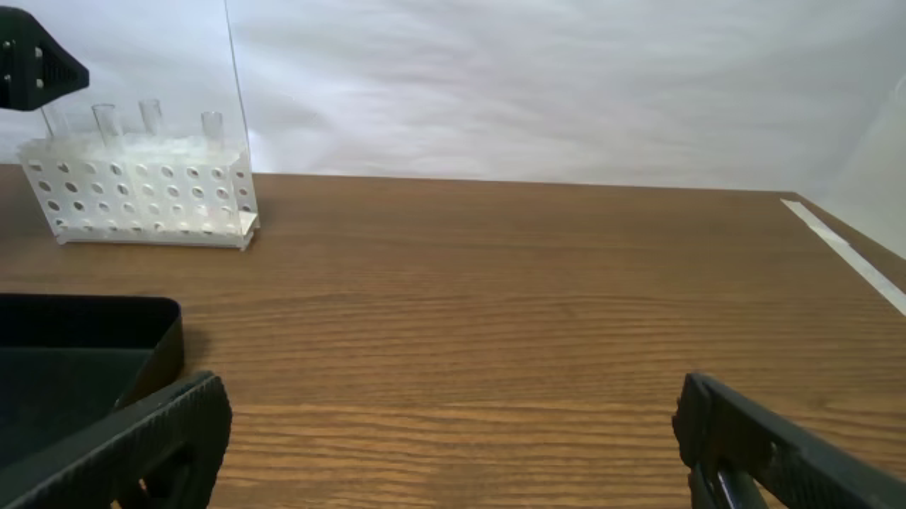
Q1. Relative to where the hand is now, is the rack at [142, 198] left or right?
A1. Left.

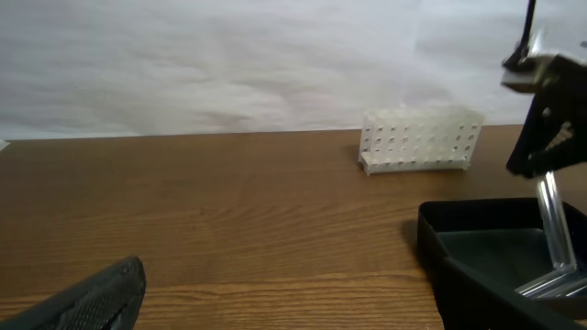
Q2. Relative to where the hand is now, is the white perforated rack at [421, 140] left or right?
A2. Right.

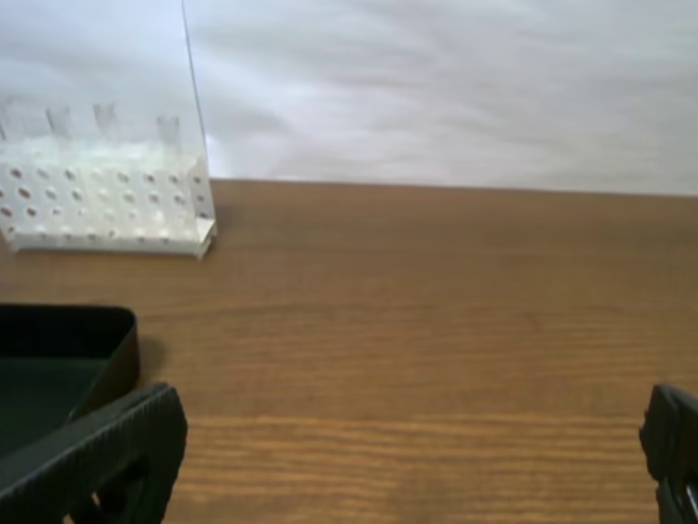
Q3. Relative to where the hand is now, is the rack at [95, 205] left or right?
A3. Left.

